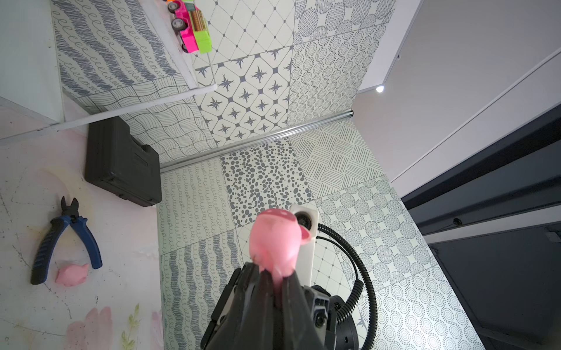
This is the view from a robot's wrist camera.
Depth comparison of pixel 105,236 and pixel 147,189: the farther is pixel 147,189.
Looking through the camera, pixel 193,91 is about 26.0 cm away.
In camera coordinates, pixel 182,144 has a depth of 81.4 cm.
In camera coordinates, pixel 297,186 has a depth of 85.3 cm.
